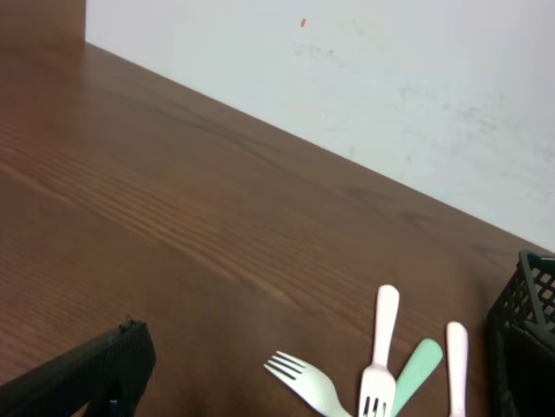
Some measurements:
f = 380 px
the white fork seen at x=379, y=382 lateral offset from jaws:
Right by 45 millimeters.
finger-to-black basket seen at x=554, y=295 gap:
368 millimeters.
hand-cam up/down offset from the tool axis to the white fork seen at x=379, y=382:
Down by 185 millimeters.
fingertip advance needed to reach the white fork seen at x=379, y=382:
138 millimeters.
